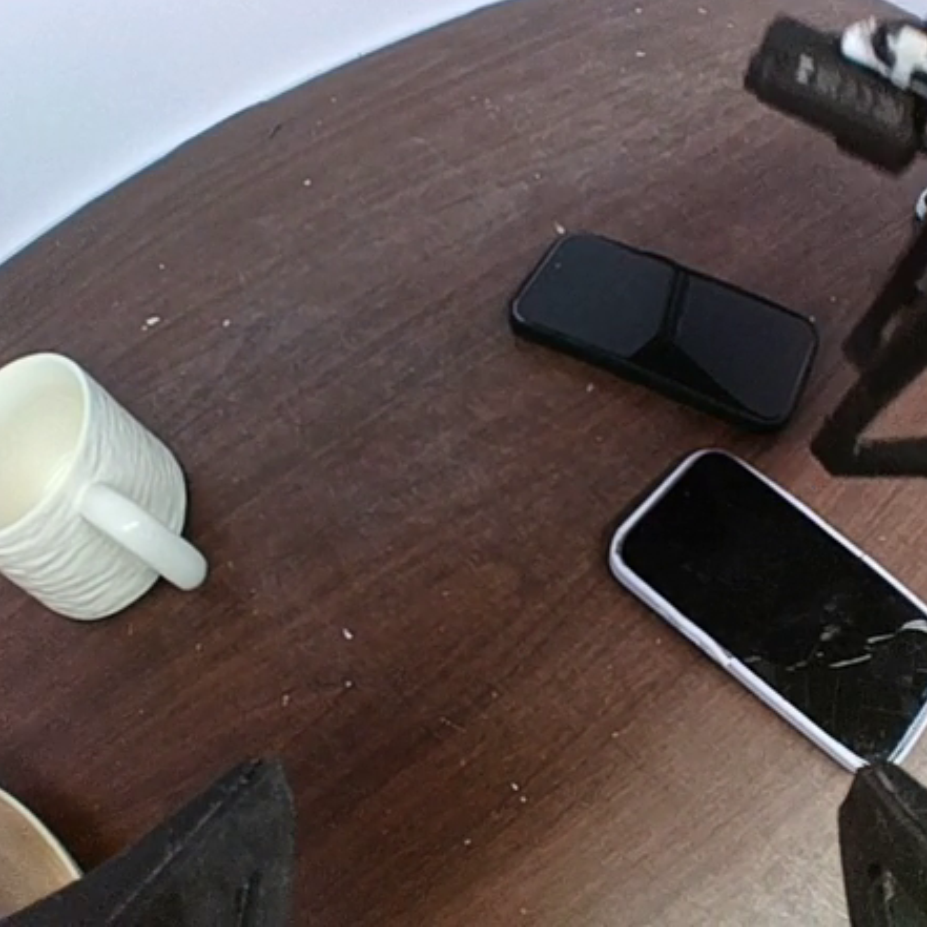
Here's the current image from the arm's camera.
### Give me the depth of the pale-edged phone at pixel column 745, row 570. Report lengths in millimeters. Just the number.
281

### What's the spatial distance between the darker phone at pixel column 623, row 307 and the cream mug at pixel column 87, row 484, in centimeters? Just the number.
26.2

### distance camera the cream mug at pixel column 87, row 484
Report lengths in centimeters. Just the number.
23.6

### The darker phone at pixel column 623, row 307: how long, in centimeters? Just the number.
14.9

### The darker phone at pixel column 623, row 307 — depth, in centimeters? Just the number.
35.2

